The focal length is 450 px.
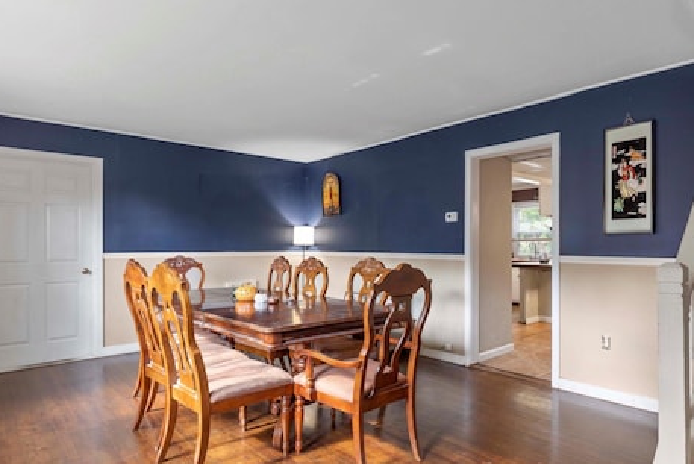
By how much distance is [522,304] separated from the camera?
246 inches

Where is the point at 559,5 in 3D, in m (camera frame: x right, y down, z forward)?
(1.09, -1.15, 2.26)

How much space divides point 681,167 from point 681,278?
180 cm

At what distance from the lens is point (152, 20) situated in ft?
8.40

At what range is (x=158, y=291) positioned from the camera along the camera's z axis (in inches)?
90.3

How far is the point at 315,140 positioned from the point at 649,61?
10.9 ft

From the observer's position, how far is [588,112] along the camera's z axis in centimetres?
344

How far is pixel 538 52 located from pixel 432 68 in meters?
0.70

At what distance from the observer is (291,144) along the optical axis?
217 inches

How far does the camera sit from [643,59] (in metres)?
2.89

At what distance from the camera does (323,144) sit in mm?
5487

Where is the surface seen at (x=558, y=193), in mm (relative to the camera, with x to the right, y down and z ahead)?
(1745, -317, 3604)

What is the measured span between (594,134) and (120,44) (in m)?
3.34

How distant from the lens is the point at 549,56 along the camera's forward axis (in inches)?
113

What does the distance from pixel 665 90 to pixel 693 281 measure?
199 centimetres

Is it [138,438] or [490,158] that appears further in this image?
[490,158]

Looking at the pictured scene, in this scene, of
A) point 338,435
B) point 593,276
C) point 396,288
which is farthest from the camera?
point 593,276

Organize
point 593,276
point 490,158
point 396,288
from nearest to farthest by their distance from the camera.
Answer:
point 396,288 < point 593,276 < point 490,158

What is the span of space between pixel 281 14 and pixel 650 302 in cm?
304

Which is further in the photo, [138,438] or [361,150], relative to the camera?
[361,150]

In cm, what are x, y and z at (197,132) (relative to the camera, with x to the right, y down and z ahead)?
(-158, -106, 502)

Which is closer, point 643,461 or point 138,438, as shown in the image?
point 643,461

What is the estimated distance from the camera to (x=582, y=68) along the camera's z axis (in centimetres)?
307
